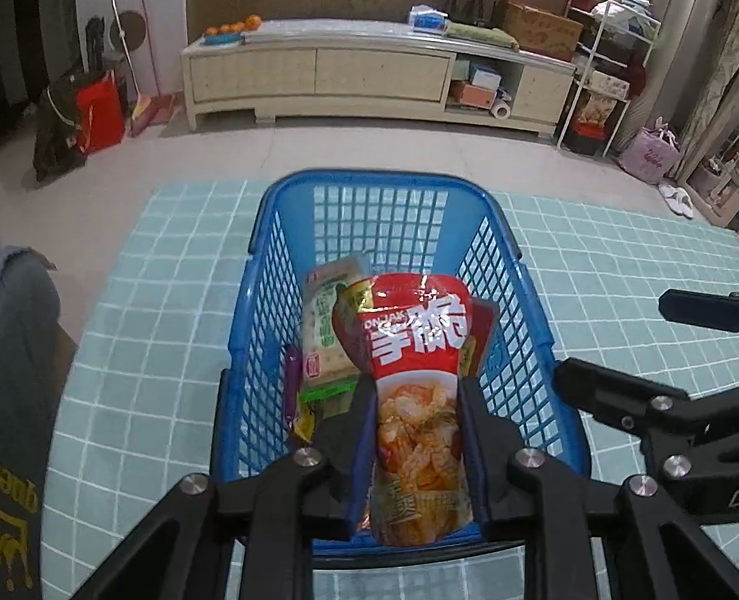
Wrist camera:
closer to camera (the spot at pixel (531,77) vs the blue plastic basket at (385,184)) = blue plastic basket at (385,184)
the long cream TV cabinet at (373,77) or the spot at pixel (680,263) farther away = long cream TV cabinet at (373,77)
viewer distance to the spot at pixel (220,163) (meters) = 1.28
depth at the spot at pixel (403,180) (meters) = 0.30
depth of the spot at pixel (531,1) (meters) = 1.28
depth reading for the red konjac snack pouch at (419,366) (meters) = 0.11
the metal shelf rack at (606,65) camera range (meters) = 1.20
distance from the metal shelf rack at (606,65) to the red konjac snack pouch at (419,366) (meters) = 1.84
